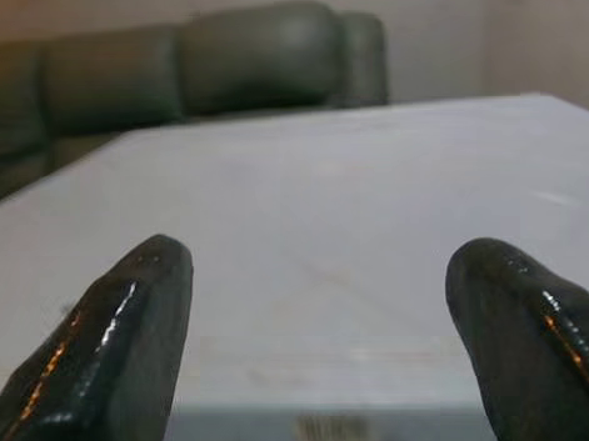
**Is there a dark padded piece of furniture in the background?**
Yes, there is.

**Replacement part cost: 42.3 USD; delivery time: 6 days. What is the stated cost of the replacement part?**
42.3 USD

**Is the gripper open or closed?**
The gripper is open.

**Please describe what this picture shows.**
The picture shows two dark, glossy gripper fingers in front of a bare white surface, with a dark padded seat or sofa blurred in the background.

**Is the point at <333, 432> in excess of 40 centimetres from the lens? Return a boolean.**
False

